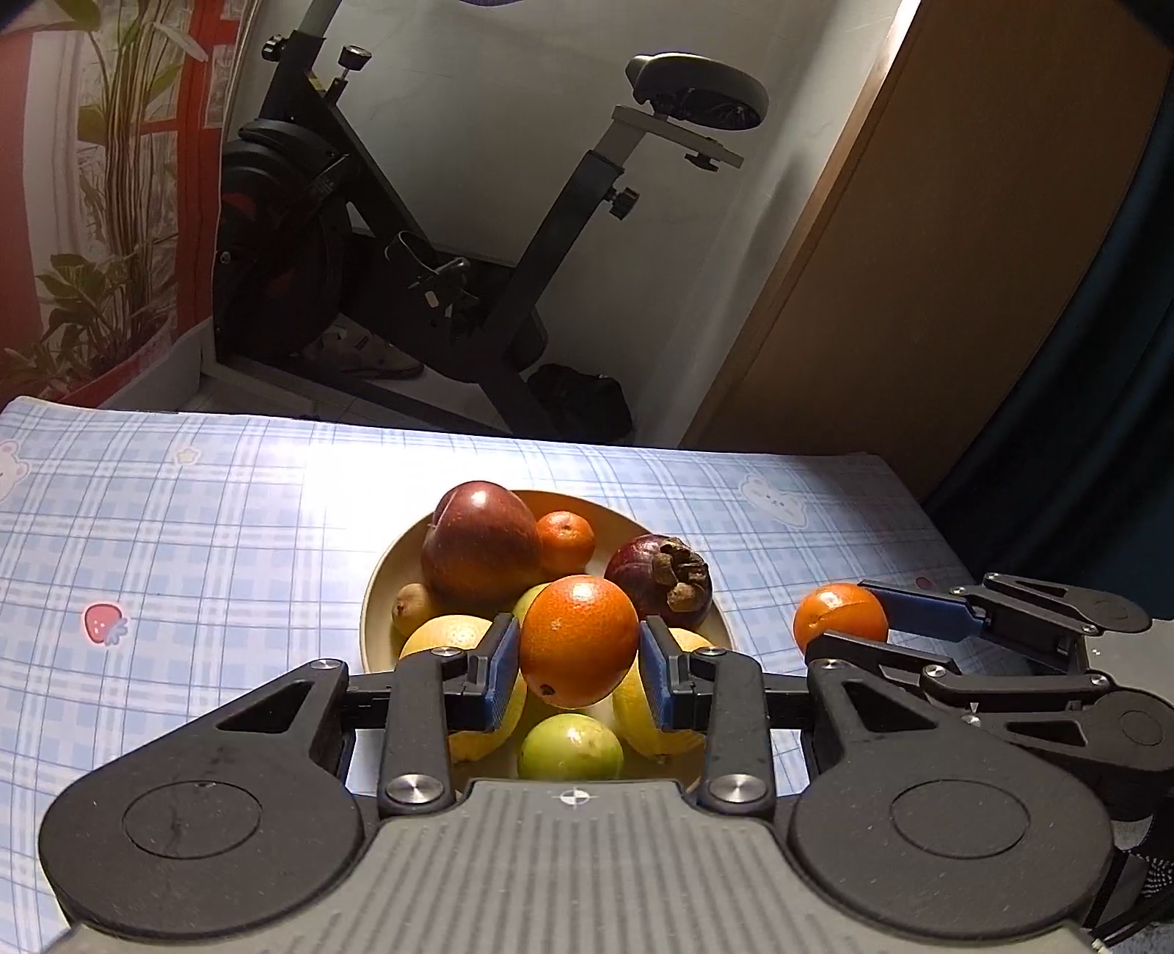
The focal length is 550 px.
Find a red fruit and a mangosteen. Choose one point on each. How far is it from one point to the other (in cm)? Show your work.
Red fruit: at (481, 547), depth ≈ 23.9 cm
Mangosteen: at (661, 580), depth ≈ 26.0 cm
Offset across the image ≈ 8.4 cm
Depth offset = 26.0 - 23.9 = 2.1 cm
Total distance = √(offset across the image² + depth offset²) = √(8.4² + 2.1²) = 8.7 cm
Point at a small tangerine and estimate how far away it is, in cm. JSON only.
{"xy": [566, 541], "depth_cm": 29.0}
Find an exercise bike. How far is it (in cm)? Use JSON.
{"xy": [389, 205], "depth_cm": 74.1}
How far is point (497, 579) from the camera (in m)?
0.242
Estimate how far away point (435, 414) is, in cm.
107.9
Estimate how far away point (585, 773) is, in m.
0.191
